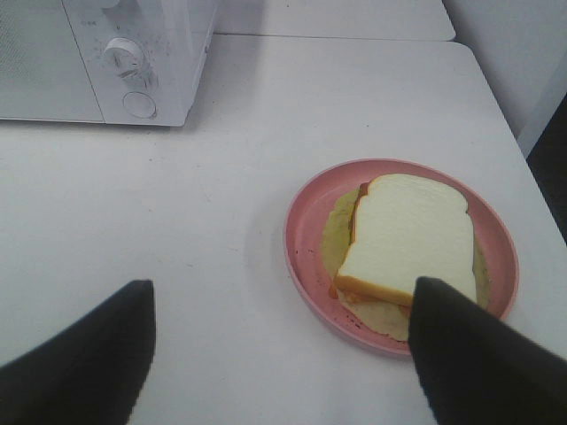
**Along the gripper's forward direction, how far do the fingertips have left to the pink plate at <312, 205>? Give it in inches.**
12.0

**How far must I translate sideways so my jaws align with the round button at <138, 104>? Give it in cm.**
left: 15.3

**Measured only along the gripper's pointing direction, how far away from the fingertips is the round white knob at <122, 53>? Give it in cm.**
35.4

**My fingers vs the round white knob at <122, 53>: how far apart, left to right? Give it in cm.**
left: 14.8

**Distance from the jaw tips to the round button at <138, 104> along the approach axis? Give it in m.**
0.401

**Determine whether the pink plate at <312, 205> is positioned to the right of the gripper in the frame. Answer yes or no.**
Yes

